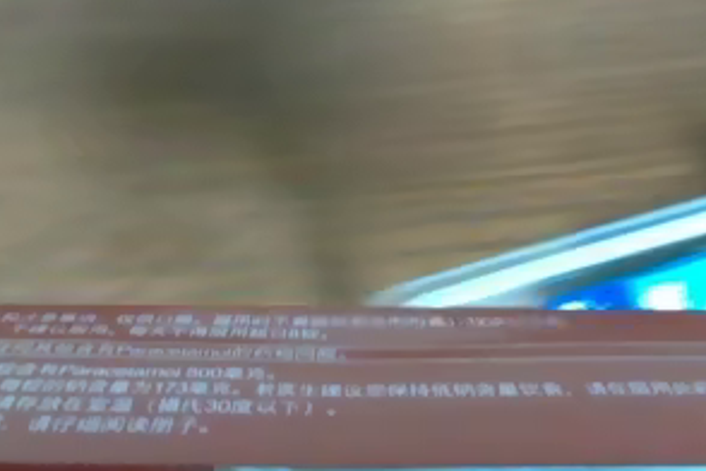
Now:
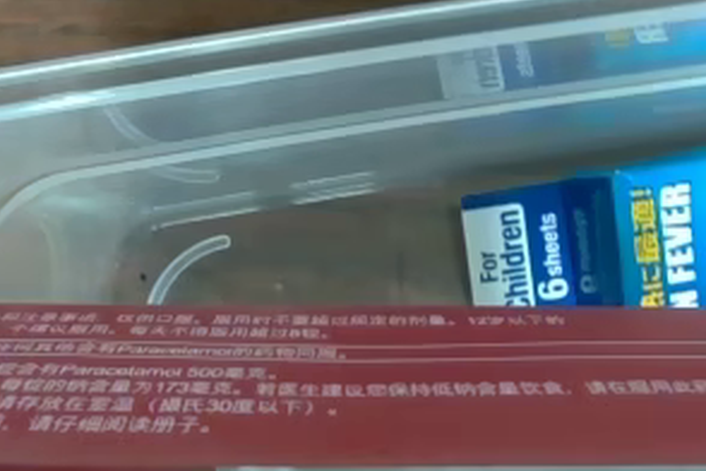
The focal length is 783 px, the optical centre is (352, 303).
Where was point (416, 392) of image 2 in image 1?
on the gripper
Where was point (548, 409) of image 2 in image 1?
on the gripper
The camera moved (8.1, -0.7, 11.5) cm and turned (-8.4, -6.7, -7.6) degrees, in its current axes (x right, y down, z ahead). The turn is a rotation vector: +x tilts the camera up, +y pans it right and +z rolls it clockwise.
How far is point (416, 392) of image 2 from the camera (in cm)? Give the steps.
In image 1: it moves with the camera, so can't triangulate
Depth ≈ 6.6 cm
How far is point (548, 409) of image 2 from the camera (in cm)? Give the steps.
In image 1: it moves with the camera, so can't triangulate
Depth ≈ 6.4 cm
